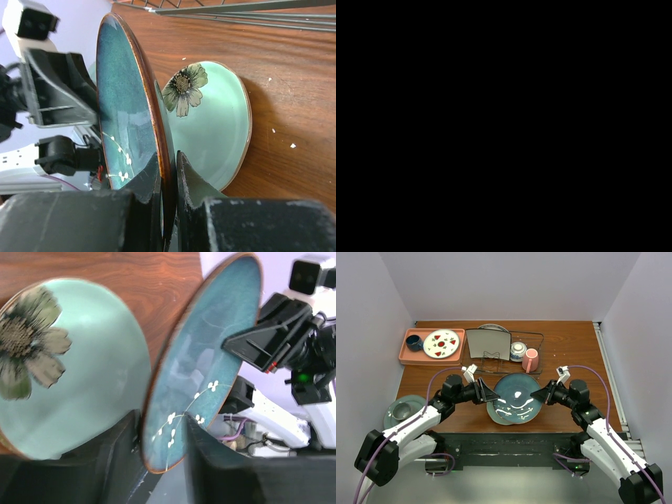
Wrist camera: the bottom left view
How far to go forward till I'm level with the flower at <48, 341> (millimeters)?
about 76 millimeters

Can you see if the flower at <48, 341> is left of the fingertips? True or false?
true

